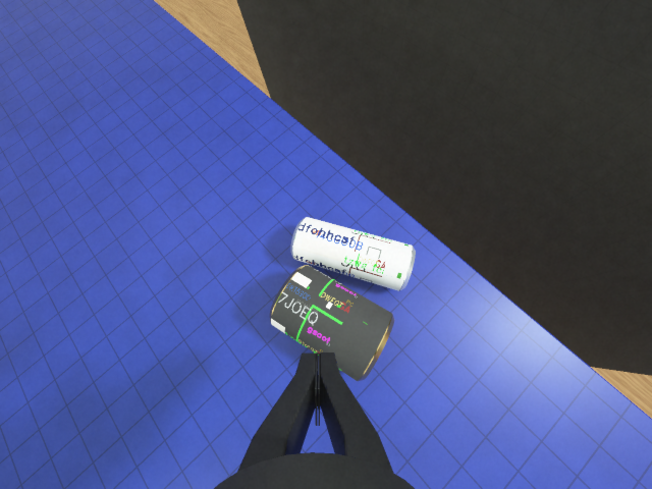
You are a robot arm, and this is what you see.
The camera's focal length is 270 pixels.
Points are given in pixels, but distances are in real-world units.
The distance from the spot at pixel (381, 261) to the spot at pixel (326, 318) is 84 millimetres.
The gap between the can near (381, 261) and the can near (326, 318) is 5 millimetres.
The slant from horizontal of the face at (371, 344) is 1°.
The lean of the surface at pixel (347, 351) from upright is 62°.
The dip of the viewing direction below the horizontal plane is 71°.
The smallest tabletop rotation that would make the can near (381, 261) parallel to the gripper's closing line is 19°.
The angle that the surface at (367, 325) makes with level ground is 19°.
